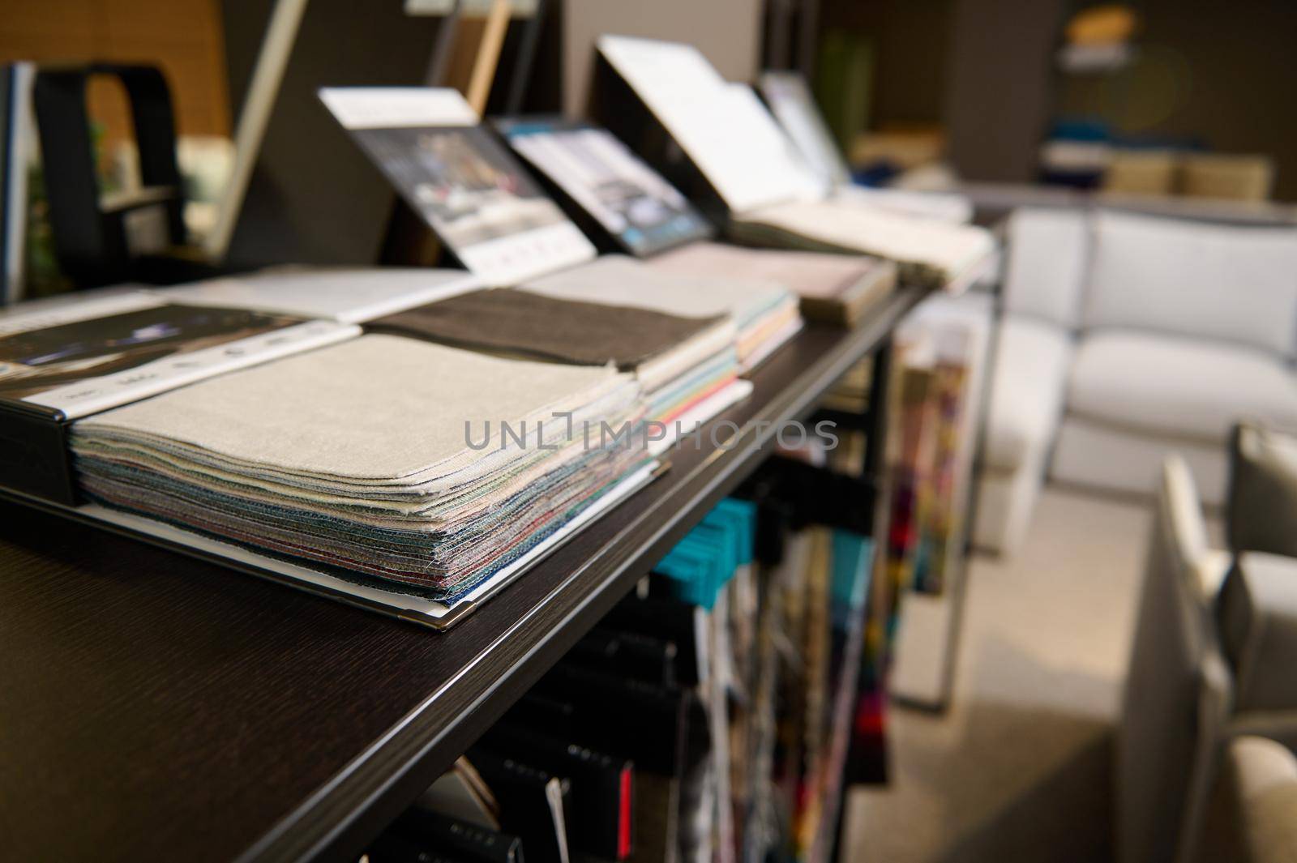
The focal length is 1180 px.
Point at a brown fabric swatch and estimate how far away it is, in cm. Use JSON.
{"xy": [546, 326], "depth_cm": 98.6}
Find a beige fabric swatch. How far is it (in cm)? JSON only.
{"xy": [357, 406], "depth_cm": 80.1}
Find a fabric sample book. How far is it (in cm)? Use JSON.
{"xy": [370, 459], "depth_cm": 70.5}
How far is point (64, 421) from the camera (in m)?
0.79
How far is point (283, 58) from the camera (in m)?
1.33
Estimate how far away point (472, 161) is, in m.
1.27
